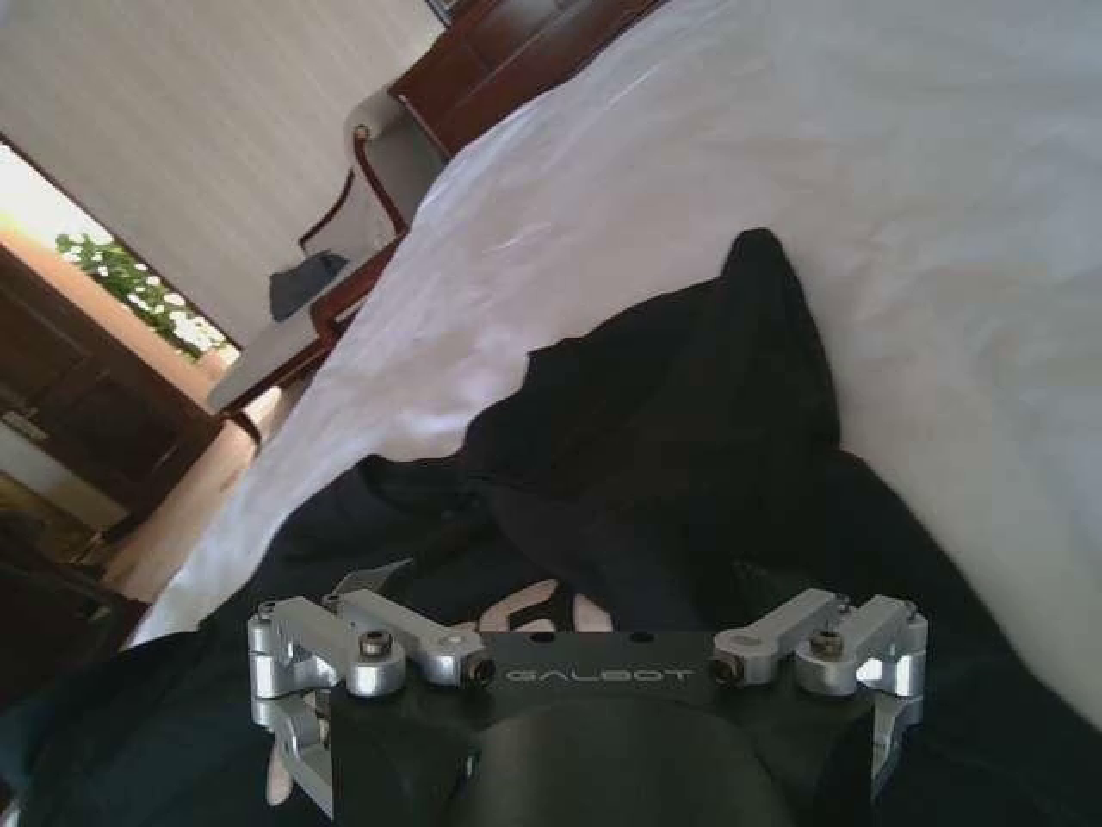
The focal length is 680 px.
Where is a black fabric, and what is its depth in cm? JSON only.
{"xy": [297, 285], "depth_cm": 355.9}
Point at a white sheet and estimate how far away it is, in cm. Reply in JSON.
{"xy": [913, 142], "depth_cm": 34.0}
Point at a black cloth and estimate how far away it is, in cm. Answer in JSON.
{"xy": [663, 469], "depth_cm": 27.1}
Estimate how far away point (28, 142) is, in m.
3.607
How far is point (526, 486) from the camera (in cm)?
34.3
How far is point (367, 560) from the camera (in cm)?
39.8
